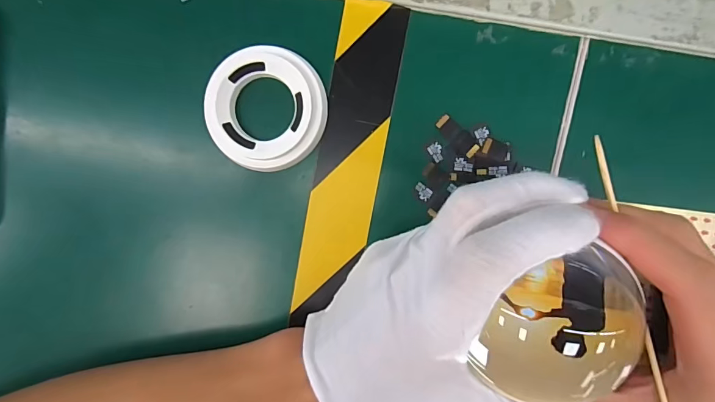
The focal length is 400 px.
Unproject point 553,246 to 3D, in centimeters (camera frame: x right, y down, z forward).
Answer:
(6.7, 1.6, 13.7)

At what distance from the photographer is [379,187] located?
24.0cm

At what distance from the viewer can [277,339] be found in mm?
223

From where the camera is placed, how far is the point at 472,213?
15.5 cm

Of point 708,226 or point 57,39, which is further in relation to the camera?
point 57,39

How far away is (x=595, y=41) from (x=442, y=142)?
100 millimetres

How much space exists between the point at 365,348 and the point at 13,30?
0.31 m

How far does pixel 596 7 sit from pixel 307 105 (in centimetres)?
17.1

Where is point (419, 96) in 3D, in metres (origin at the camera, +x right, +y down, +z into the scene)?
(0.036, -0.061, 0.232)

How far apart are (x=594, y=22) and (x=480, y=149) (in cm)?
9.3

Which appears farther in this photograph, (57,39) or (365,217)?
(57,39)

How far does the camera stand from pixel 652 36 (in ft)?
0.72

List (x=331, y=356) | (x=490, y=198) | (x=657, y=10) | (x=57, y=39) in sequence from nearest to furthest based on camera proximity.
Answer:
(x=490, y=198)
(x=331, y=356)
(x=657, y=10)
(x=57, y=39)

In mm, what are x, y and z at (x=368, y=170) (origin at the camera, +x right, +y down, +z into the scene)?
(6, -18, 239)

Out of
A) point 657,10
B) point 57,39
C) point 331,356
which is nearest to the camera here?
point 331,356

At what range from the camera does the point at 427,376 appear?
0.16 metres

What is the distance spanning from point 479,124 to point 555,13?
73 mm

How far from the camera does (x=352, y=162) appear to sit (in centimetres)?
23.9

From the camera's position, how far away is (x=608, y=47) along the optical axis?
8.73 inches

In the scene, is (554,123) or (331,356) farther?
(554,123)

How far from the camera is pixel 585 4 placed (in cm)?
22.1

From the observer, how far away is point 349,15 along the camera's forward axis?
9.17 inches
